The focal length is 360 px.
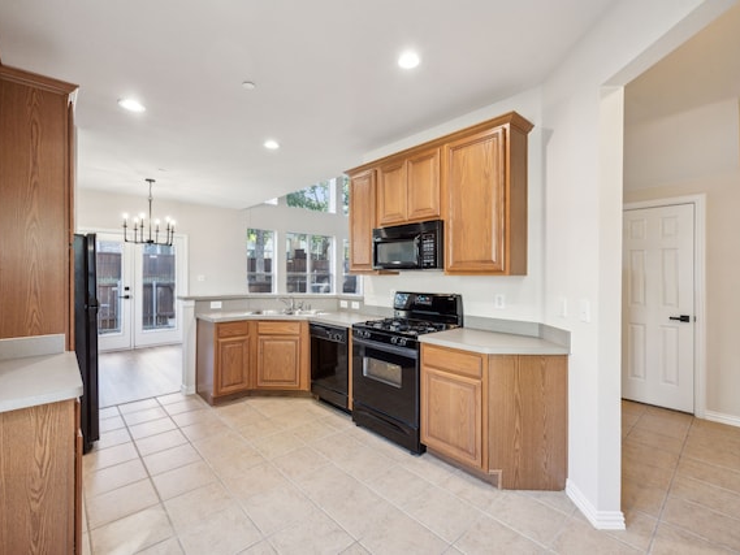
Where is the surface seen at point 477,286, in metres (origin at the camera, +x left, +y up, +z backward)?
(-0.87, -0.07, -2.90)

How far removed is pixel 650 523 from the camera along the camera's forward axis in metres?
1.89

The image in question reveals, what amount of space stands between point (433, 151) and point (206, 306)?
279cm

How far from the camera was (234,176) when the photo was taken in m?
4.66

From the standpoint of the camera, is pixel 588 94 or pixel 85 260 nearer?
pixel 588 94

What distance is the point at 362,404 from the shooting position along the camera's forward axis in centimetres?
299

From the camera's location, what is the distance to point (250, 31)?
1895 mm

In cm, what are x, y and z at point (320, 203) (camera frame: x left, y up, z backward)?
(119, 178, -855)

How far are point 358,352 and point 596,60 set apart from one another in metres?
2.50

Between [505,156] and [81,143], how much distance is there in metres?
3.94

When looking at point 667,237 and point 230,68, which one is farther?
point 667,237

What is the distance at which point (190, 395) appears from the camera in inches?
147

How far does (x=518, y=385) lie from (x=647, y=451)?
1400mm

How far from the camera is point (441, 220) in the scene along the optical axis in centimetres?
274

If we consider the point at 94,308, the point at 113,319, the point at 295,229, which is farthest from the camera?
the point at 295,229

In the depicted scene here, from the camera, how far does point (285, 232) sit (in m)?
7.74

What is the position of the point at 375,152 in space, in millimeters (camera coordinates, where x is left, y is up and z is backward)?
(-52, 1298, -3698)

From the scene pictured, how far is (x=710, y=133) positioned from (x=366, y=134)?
9.53ft

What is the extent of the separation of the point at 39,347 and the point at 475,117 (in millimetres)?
3211

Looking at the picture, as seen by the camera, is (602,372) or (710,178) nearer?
(602,372)

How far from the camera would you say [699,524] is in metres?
1.87

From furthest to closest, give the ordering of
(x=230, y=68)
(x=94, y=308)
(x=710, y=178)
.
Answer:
1. (x=710, y=178)
2. (x=94, y=308)
3. (x=230, y=68)

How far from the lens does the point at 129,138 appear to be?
3.35 meters
